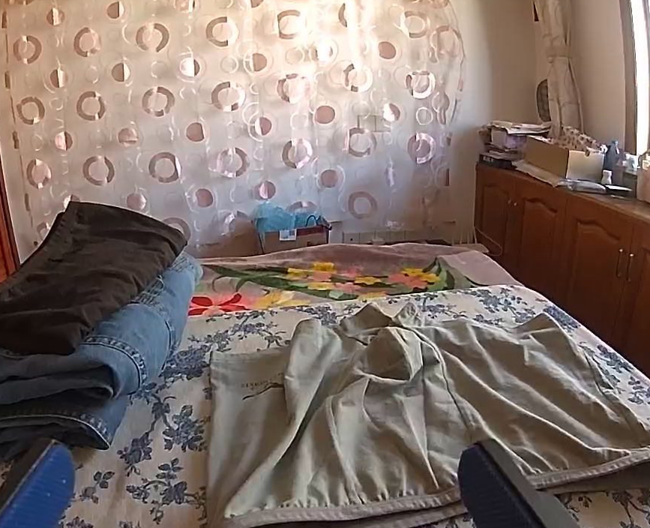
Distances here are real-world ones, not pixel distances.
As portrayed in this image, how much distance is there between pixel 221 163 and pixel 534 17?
6.294ft

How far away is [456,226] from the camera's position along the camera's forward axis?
2.419 m

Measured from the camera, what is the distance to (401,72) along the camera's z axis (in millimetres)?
2119

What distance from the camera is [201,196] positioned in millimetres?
2141

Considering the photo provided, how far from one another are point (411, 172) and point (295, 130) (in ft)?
2.023

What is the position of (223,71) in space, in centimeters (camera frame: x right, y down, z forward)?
(-45.0, -90.8, 198.6)

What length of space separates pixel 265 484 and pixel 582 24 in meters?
2.427

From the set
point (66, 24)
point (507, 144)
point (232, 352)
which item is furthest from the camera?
point (507, 144)

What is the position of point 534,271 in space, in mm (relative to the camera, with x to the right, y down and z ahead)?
(958, 14, 1953)

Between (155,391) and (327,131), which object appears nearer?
(155,391)

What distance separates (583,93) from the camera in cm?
192.2

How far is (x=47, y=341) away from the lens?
284mm

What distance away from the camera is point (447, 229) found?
241.1 cm

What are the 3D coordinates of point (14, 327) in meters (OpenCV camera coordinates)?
(-0.235, 0.044, 0.290)

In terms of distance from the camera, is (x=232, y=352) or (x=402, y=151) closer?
(x=232, y=352)

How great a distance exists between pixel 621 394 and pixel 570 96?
2.046m

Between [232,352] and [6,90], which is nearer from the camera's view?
[232,352]

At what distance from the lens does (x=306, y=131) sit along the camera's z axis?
2.161m

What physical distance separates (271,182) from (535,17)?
1742 millimetres

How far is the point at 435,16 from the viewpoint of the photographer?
6.761 feet

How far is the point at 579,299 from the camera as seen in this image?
1647 mm

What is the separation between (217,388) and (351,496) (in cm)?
17.5

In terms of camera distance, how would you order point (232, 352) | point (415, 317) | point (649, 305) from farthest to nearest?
point (649, 305) → point (415, 317) → point (232, 352)
